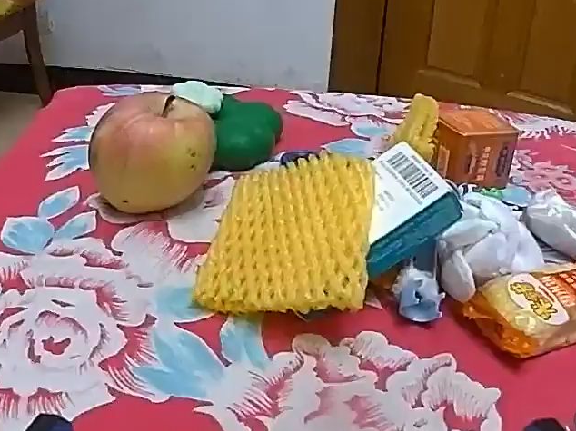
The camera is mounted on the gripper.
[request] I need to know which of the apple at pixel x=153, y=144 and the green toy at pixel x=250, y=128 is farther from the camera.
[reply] the green toy
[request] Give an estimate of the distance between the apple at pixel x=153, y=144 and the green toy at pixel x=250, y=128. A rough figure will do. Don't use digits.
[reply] ten centimetres
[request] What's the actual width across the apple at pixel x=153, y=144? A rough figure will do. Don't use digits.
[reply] seven centimetres
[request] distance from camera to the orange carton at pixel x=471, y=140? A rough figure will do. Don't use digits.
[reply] thirty-four centimetres
